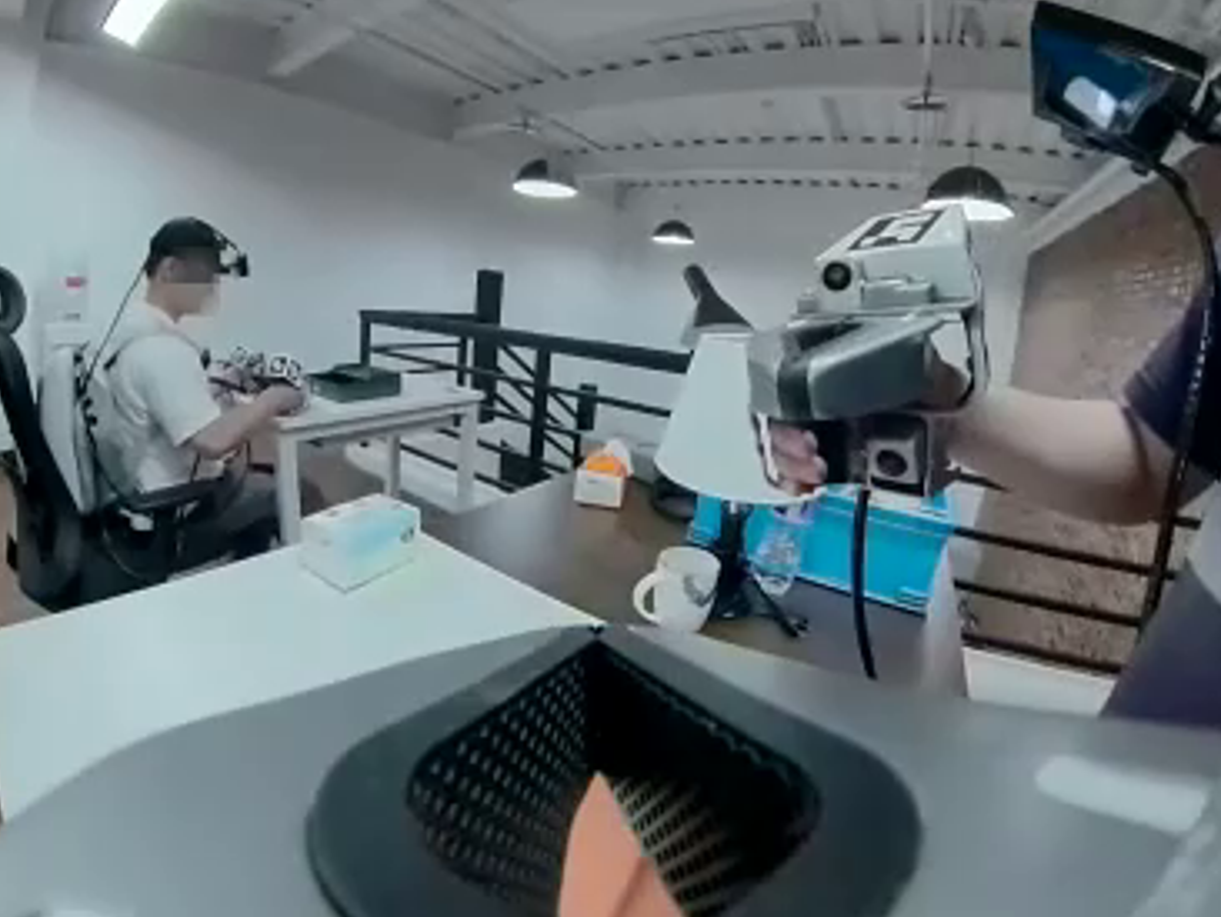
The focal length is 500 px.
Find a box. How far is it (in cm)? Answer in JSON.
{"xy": [355, 541], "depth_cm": 58.8}
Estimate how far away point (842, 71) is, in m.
2.443
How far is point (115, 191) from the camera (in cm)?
217.8
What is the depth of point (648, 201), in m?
5.174
